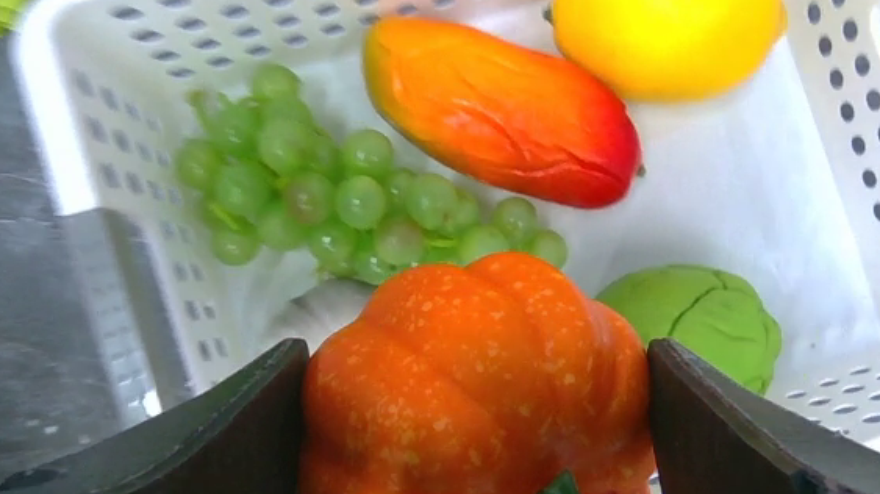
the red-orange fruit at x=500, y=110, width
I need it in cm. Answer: 5.1 cm.
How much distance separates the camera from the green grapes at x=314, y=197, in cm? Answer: 23.3 cm.
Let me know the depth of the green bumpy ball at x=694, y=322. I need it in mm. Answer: 228 mm.
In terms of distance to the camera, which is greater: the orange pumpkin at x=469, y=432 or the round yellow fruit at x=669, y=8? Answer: The round yellow fruit.
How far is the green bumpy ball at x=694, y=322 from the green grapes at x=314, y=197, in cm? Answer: 13.6 cm.
